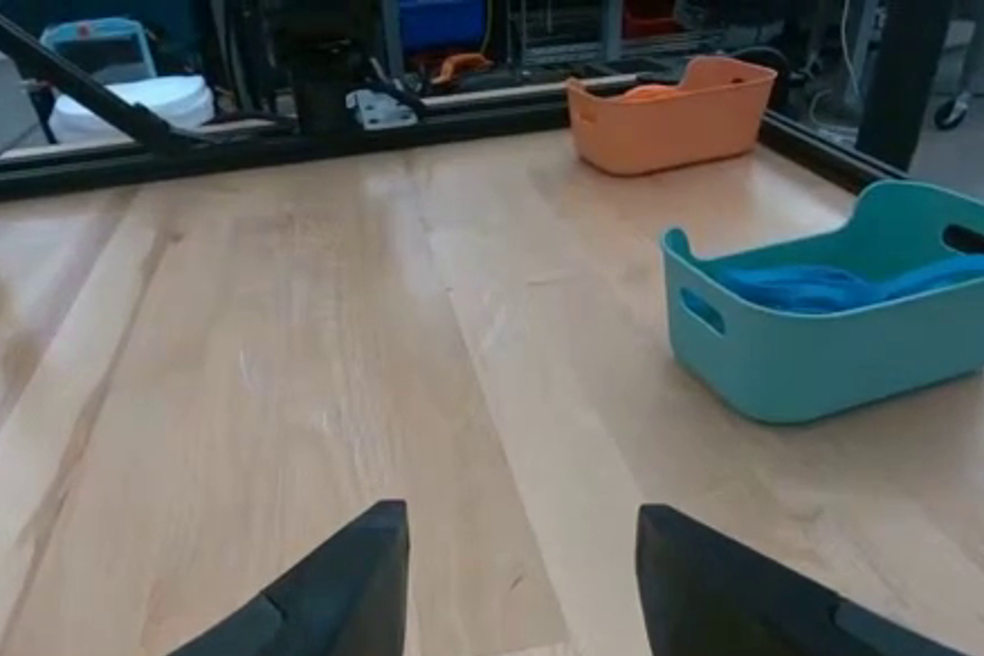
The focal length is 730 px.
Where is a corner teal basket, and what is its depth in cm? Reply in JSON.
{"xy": [796, 367], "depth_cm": 28.6}
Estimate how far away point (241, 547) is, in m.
0.279
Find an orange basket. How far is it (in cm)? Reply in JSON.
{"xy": [661, 126], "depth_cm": 55.7}
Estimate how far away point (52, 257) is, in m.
0.537
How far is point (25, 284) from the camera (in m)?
0.497
